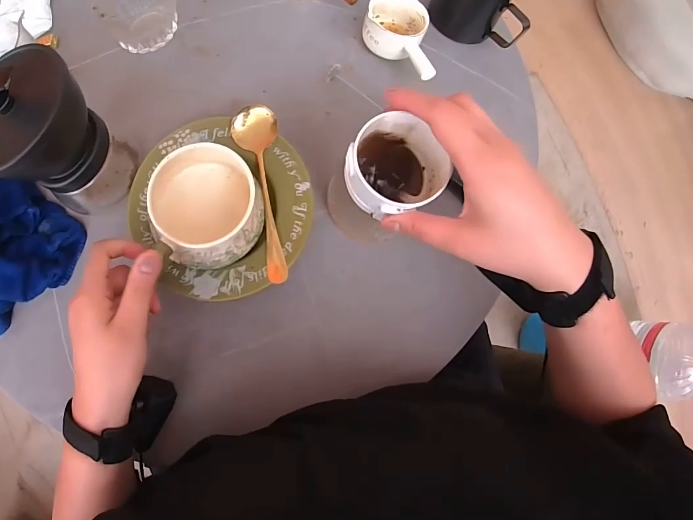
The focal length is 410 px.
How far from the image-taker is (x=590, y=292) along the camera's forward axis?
0.225m

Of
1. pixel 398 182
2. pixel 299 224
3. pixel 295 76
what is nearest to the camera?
pixel 398 182

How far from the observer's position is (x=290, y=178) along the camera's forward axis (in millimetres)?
345

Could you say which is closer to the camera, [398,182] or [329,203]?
[398,182]

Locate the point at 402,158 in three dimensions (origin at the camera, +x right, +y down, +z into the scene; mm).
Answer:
(43, -76, 299)

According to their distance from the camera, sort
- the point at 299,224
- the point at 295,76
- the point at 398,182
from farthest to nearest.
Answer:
the point at 295,76
the point at 299,224
the point at 398,182

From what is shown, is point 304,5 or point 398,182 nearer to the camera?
point 398,182

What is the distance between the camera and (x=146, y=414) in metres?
0.279

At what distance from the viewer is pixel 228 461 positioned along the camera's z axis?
32.5 centimetres

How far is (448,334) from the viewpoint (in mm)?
379

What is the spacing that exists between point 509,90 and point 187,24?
36.8 centimetres

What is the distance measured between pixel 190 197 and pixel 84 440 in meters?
0.212

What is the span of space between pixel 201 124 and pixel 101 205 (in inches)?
4.97

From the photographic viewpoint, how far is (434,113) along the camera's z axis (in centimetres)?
21.9

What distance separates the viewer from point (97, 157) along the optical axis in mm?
266

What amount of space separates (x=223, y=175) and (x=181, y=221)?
2.24 inches

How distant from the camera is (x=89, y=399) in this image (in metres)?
0.227

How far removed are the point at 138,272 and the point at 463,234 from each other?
208mm

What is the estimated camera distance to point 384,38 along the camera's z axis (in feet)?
1.173

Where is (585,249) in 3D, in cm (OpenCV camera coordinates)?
(15.4, -0.8, 22.9)

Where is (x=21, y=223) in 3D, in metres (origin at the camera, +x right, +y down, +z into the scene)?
(-0.309, -0.037, 0.298)

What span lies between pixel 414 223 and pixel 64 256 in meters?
0.312
